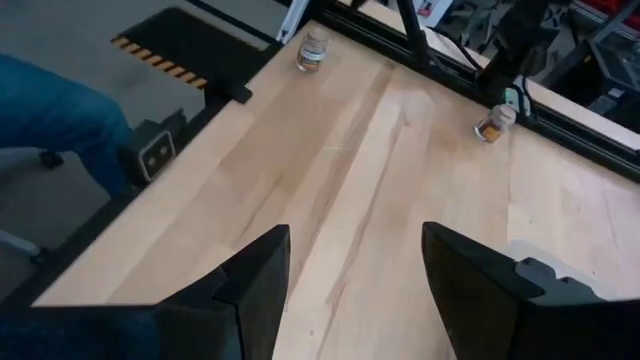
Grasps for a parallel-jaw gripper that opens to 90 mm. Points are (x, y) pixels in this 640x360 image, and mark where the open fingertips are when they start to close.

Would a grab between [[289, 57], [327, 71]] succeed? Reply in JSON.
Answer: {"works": false, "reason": "misses"}

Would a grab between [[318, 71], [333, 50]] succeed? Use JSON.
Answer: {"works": false, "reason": "slips"}

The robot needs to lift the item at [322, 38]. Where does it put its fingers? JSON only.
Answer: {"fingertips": [[293, 47], [329, 60]]}

